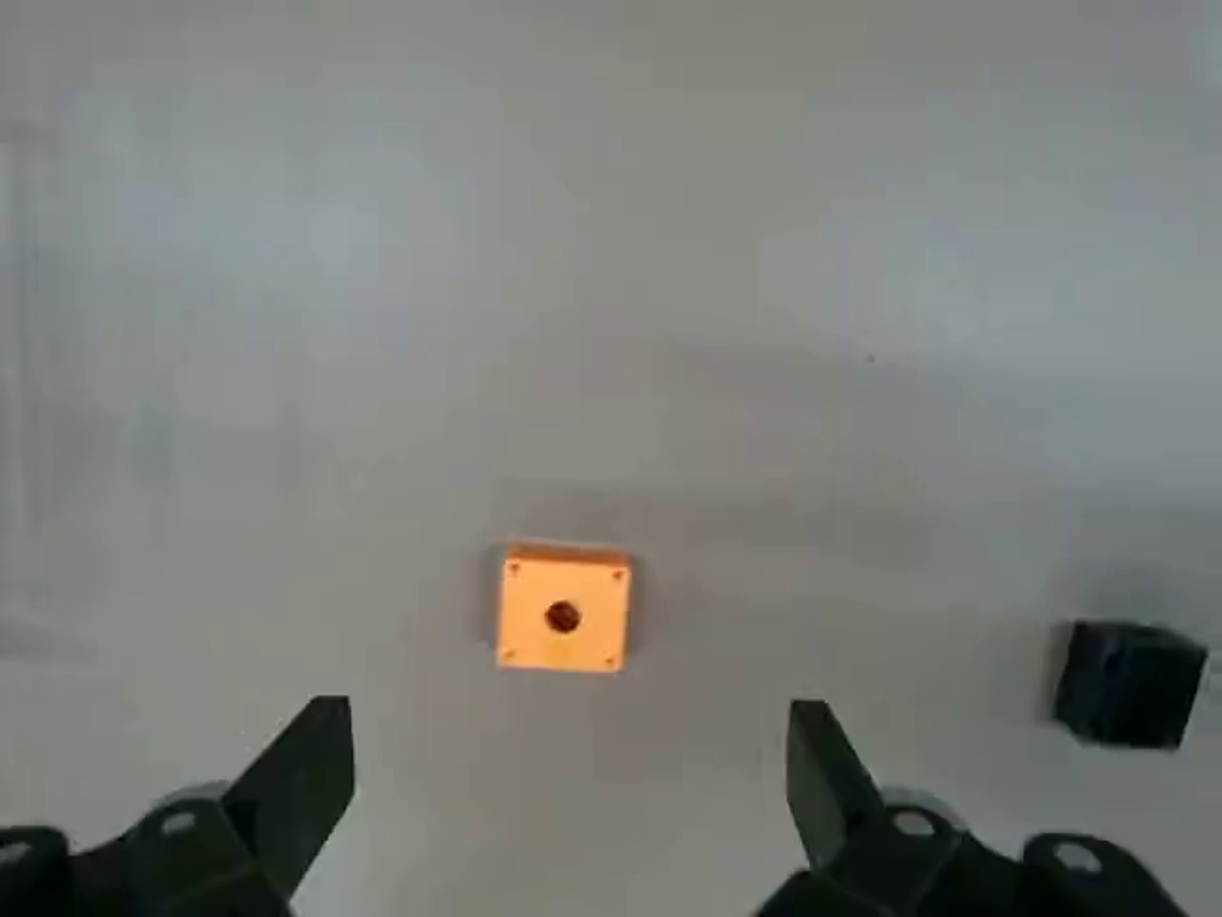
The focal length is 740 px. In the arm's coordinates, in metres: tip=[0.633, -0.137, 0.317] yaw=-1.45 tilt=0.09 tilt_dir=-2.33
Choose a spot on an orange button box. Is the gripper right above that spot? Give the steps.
Orange button box: at (564, 610)
Where the gripper would land: (581, 452)
Offset right in the image ≈ -0.012 m
Offset up in the image ≈ -0.094 m
Image right, in the arm's axes = (cos(yaw), sin(yaw)) = (cos(-1.45), sin(-1.45)) = (0.121, -0.993)
Image up, in the arm's axes = (-sin(yaw), cos(yaw)) = (0.993, 0.121)
Move = offset right × image right + offset up × image up = -0.012 × (0.121, -0.993) + (-0.094) × (0.993, 0.121) = (-0.095, 0.001) m
Goal = tip + move = (0.633, -0.137) + (-0.095, 0.001) = (0.538, -0.136) m
Distance to move = √((-0.095)² + 0.001²) = 0.095 m
Lined up (within 0.02 m)? 0.095 ≥ 0.02, so no
